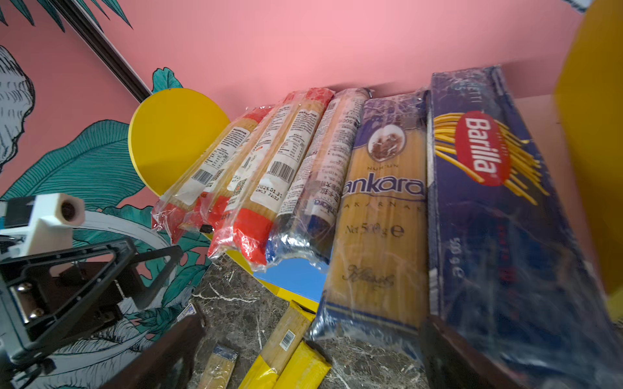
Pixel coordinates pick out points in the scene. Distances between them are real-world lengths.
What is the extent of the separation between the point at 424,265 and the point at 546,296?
0.184 feet

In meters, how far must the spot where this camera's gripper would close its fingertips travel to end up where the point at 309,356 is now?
0.497

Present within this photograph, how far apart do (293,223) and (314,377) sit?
43.8cm

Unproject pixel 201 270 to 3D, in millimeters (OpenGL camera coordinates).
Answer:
(-427, -262, -870)

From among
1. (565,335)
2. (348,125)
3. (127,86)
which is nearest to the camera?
(565,335)

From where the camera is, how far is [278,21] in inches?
15.21

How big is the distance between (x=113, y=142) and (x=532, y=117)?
86.8 cm

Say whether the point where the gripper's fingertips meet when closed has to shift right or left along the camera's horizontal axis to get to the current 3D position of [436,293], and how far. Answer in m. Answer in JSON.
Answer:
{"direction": "right", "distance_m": 0.073}

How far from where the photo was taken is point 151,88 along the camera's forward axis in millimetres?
645

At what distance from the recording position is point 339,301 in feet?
0.471

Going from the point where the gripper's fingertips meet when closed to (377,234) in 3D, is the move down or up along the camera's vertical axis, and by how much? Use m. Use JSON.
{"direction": "up", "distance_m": 0.027}

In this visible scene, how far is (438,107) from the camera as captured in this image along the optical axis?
0.214 m

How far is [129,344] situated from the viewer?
0.682 meters

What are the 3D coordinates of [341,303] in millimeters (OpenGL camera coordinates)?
(22, -63, -142)

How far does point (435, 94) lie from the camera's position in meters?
0.228

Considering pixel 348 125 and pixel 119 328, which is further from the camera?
pixel 119 328

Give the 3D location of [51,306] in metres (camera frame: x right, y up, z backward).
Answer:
(-0.193, -0.075, -0.163)

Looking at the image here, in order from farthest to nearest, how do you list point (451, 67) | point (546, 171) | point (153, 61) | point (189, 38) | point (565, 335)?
point (153, 61) > point (189, 38) > point (451, 67) > point (546, 171) > point (565, 335)

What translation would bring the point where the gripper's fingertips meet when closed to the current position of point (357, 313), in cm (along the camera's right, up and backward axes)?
(3.0, -1.6, -4.1)

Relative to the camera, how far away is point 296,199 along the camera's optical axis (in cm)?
21.9

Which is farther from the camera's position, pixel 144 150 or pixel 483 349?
pixel 144 150

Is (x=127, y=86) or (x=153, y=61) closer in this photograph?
(x=153, y=61)

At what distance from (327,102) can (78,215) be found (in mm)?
336

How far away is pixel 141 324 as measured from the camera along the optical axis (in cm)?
70.5

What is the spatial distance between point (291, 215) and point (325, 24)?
1.081 feet

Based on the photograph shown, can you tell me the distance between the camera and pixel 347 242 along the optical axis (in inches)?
6.66

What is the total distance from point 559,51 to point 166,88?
0.810m
